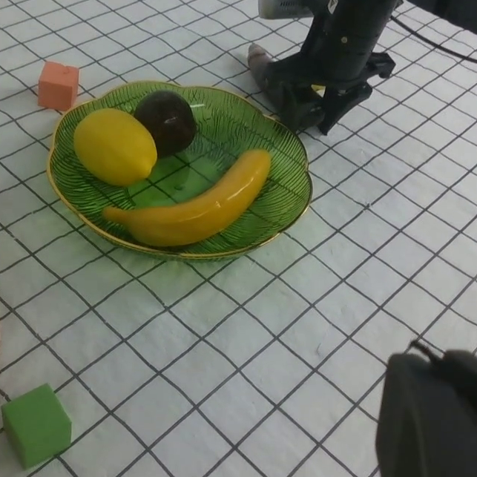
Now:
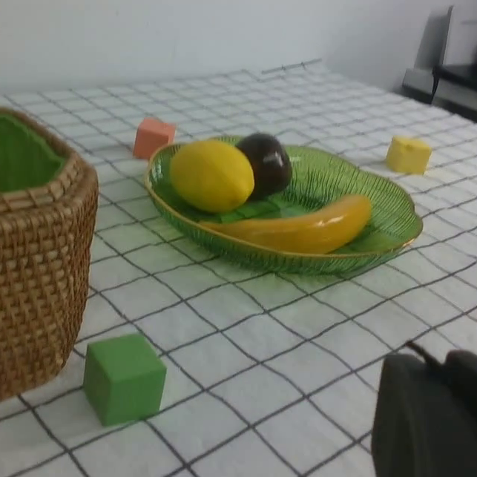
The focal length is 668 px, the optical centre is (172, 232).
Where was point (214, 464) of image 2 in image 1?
out of view
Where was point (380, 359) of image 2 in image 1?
[261, 352]
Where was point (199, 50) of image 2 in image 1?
out of view
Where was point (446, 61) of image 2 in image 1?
out of view
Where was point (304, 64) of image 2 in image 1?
out of view
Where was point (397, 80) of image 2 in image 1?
out of view
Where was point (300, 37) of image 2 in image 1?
out of view
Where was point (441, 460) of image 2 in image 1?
on the gripper
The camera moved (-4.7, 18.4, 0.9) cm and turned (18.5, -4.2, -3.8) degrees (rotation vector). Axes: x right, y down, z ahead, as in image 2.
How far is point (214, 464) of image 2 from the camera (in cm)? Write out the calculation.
Match in image 1: out of view, so can't triangulate
Estimated depth: about 37.1 cm
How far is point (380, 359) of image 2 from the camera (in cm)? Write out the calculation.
Match in image 1: (261, 352)
Lens distortion: small
Corrected for the turn = (261, 352) rotated by (-18.5, 4.2, 3.8) degrees = (309, 609)
Parallax in y = 609 - 359 = 250 px
Pixels from centre = 609 - 232 = 377 px
Depth = (focal length * move down - pixels from centre * move ahead) / parallax = (668 * 18.4 - 377 * 0.9) / 250 = (12291.2 - 339.3) / 250 = 11951.9 / 250 = 47.8 cm
